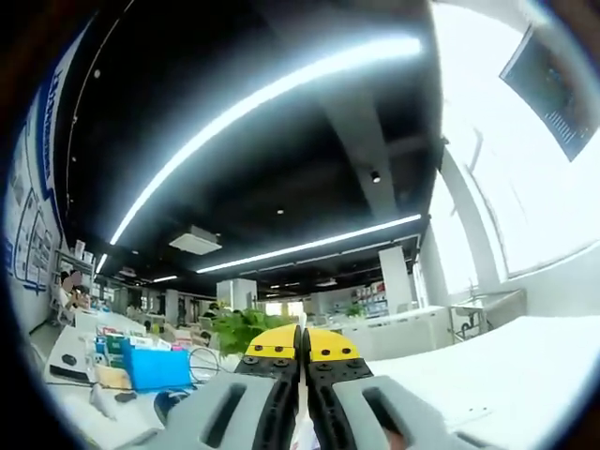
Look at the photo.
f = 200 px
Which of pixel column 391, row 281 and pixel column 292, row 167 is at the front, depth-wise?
pixel column 292, row 167
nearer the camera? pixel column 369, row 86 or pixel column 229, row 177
pixel column 369, row 86
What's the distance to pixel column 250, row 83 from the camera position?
around 1.42 m
